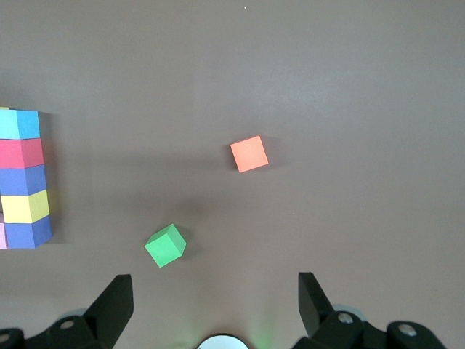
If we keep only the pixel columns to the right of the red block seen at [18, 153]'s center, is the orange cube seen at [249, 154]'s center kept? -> Yes.
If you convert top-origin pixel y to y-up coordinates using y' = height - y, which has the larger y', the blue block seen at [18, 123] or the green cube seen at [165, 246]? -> The blue block.
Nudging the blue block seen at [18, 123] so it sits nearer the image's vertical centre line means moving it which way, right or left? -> Right.
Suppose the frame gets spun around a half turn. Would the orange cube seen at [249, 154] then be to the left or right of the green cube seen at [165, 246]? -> Left.
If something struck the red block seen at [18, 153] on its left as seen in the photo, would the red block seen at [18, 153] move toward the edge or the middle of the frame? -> The middle.
